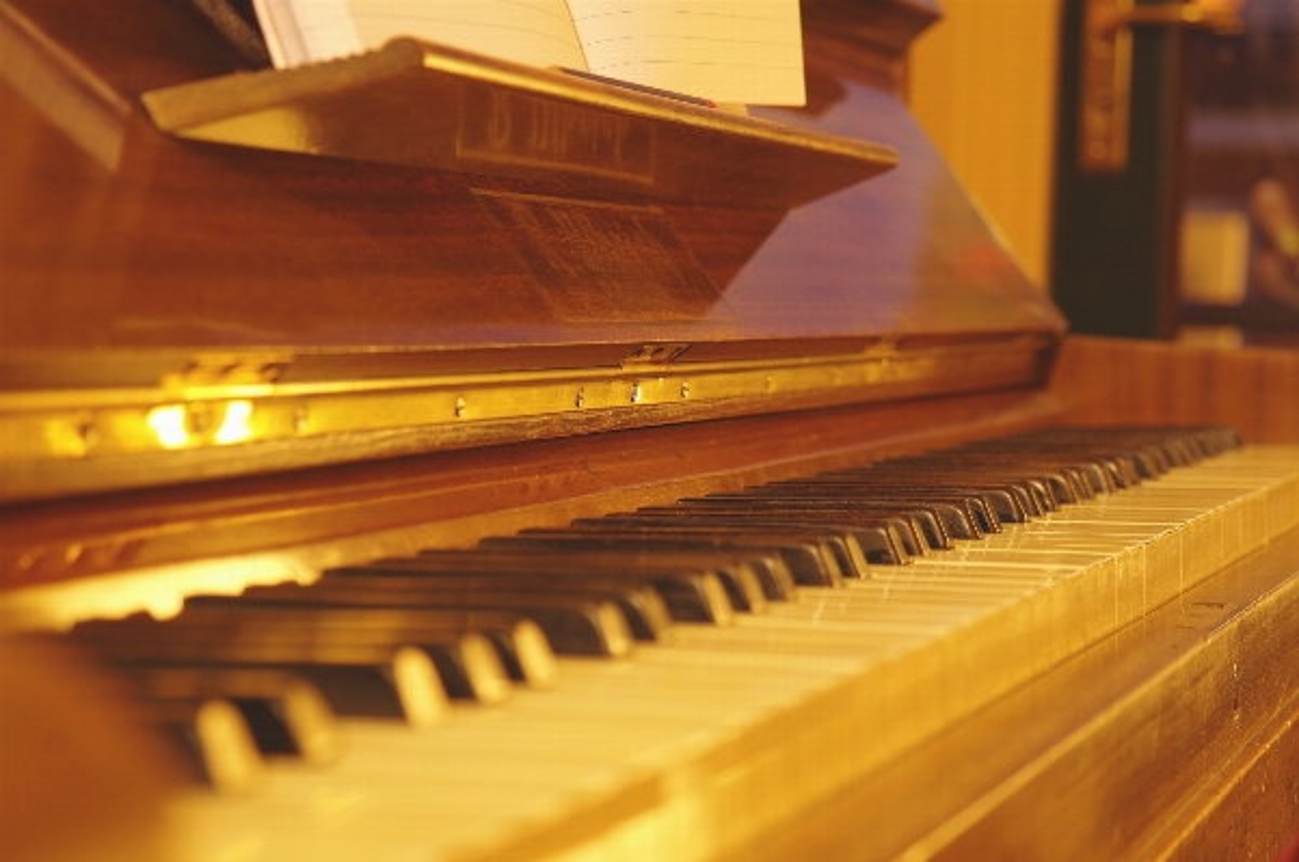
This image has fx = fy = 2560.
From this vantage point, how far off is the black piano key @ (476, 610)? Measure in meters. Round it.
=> 0.45
